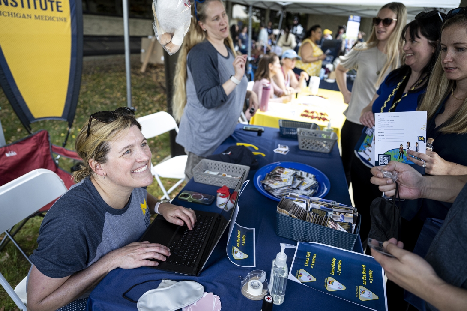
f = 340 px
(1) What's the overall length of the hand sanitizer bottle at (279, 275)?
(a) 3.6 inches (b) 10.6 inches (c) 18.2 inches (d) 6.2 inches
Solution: d
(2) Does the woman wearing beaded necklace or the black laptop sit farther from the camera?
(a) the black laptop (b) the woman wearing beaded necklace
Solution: b
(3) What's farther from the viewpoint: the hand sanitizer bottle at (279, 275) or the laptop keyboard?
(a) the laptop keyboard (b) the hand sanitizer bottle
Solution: a
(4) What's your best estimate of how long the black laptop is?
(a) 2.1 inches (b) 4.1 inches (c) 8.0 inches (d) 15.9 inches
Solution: d
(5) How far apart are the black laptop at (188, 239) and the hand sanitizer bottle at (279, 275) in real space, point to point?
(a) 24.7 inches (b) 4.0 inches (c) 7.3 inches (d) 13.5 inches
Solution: d
